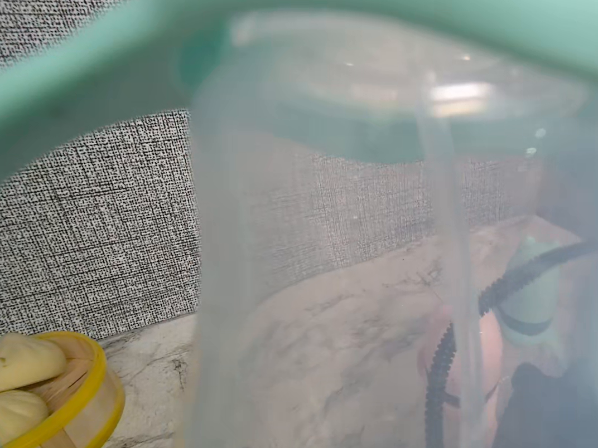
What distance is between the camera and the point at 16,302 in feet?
1.884

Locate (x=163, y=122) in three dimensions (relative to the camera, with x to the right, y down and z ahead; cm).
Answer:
(-16.7, -12.3, 55.9)

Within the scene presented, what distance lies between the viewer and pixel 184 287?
2.027 ft

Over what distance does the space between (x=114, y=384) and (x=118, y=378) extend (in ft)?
0.093

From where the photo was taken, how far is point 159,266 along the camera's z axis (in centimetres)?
60.3

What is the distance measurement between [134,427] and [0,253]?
0.898 feet

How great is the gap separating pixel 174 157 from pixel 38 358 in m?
0.263

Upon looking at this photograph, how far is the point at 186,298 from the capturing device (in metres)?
0.623

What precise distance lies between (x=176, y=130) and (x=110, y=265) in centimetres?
19.5

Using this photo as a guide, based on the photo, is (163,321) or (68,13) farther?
(163,321)

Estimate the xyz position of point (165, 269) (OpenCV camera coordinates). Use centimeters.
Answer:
(-18.2, 6.4, 60.5)

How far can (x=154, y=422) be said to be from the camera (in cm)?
44.1

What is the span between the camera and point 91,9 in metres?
0.498

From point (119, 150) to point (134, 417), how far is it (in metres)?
0.309

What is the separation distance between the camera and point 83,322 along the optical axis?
0.598m

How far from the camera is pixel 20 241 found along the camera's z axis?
56.3cm

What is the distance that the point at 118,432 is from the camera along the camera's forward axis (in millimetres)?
437

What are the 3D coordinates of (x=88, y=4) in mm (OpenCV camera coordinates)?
(-219, -225, 496)

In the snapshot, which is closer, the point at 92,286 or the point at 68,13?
the point at 68,13

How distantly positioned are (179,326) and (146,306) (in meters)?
0.071
